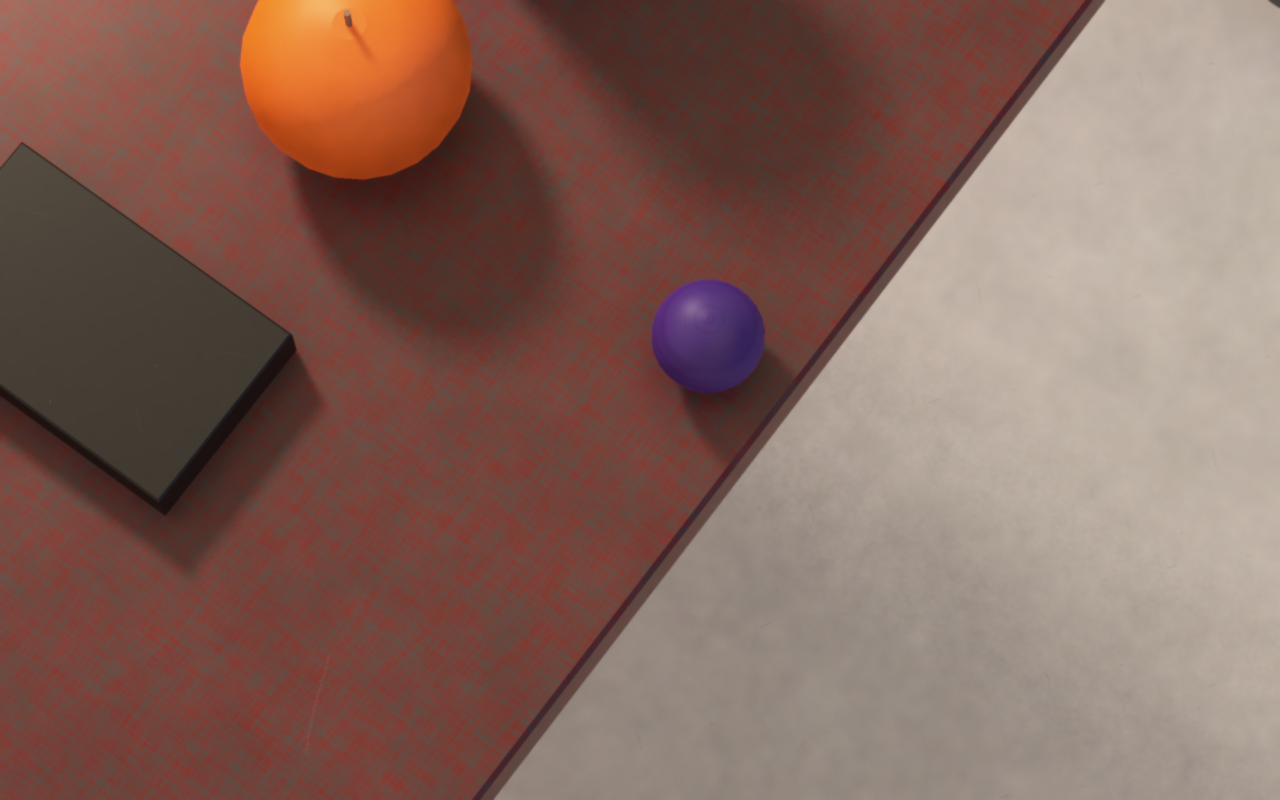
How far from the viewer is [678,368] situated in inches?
53.05

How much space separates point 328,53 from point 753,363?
0.18 meters

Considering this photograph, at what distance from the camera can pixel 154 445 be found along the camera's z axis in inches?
53.09

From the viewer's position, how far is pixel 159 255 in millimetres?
1368

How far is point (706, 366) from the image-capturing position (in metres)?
1.34

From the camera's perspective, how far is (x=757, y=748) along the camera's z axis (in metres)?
2.12

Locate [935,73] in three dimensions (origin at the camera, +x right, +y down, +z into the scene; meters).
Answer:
(0.107, -0.119, 1.409)

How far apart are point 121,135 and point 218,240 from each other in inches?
2.13

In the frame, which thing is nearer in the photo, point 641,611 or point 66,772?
point 66,772

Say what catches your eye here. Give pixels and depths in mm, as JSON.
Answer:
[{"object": "box", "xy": [121, 335], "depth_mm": 1360}]

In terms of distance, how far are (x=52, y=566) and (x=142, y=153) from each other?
0.16 metres

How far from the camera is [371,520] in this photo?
136.2 centimetres

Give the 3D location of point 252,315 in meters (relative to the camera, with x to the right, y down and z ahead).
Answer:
(-0.136, -0.030, 1.362)

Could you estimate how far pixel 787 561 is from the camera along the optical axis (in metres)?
2.15

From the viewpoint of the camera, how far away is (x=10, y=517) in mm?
1362

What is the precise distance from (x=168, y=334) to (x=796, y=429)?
2.788ft
